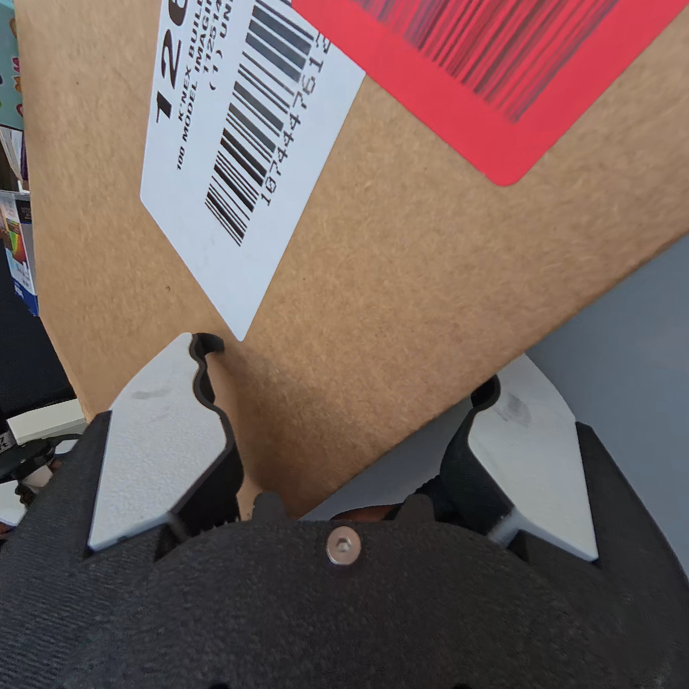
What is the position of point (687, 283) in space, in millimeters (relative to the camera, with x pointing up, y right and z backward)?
(26, 147, -124)

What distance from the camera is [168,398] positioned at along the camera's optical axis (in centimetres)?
8.4

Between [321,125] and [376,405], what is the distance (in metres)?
0.077

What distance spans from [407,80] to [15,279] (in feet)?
1.968

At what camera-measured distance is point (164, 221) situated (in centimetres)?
12.7

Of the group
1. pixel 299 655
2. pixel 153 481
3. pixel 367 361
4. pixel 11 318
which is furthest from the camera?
pixel 11 318

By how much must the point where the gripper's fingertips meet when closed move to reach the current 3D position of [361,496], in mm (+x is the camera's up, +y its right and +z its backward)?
(-146, 16, -116)

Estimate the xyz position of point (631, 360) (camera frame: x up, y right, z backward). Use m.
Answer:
(-0.008, 0.137, -0.138)

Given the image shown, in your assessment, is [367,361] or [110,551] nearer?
[110,551]

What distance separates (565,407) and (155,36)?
182 millimetres

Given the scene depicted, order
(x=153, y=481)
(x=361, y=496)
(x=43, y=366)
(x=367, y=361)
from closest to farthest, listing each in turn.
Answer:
(x=153, y=481), (x=367, y=361), (x=361, y=496), (x=43, y=366)

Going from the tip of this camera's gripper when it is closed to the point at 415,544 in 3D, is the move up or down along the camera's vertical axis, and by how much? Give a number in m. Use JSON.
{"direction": "down", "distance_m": 0.044}

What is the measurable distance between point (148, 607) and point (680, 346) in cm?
20.1

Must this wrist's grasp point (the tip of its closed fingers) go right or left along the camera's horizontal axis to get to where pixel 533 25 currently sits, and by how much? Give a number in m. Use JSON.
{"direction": "right", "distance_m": 0.031}

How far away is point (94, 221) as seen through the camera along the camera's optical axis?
17.0 centimetres

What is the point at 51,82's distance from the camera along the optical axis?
0.516 feet

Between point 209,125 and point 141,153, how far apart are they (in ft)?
0.166

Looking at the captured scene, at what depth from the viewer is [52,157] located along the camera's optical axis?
0.185m

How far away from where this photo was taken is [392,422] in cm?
8.4

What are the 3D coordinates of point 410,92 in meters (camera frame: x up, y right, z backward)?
(0.053, 0.014, -0.060)

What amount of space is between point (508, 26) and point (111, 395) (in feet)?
0.919

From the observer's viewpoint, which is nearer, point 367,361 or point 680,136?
point 680,136

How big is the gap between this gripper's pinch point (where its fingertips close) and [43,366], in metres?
0.582

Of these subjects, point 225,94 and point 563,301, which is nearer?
point 563,301

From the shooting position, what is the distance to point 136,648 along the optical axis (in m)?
0.039

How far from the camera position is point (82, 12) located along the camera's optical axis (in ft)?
0.403

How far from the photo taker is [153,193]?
0.127 meters
